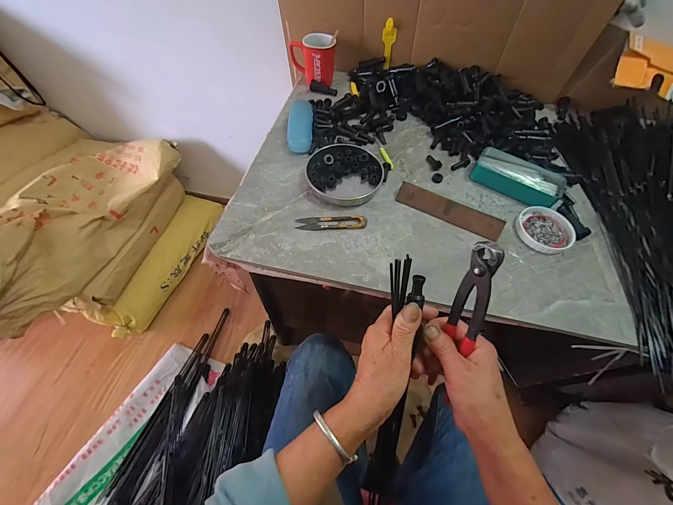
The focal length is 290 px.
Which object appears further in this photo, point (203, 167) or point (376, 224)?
point (203, 167)

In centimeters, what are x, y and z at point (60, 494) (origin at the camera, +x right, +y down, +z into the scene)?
(-83.7, 73.2, 86.6)

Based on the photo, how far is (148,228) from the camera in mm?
1091

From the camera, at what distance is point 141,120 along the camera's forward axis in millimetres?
1088

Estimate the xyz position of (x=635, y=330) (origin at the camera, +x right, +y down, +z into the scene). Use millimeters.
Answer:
(426, 111, 407)

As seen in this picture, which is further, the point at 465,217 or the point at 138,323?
the point at 138,323

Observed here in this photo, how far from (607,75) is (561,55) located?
107mm

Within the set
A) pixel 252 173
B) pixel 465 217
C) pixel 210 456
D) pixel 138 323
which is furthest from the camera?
pixel 138 323

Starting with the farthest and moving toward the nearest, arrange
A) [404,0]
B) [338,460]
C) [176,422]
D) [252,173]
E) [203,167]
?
[203,167]
[176,422]
[404,0]
[252,173]
[338,460]

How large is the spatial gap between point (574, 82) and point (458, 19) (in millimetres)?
321

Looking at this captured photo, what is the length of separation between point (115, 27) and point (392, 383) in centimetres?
125.2

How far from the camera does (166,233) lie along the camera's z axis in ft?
3.902

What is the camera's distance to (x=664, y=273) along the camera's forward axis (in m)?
0.447

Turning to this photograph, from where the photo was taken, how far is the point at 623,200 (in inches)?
20.27

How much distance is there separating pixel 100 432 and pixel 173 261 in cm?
63.1

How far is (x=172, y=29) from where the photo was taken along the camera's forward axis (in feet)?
2.812

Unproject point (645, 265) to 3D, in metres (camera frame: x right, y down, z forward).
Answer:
(0.496, 0.020, 0.459)

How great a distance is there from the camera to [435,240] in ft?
1.567

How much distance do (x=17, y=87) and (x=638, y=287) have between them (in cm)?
180.7

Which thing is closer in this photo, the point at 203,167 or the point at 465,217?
the point at 465,217

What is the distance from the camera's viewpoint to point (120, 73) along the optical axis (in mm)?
981

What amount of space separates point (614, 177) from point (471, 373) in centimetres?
53.7

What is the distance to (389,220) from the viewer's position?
1.631ft
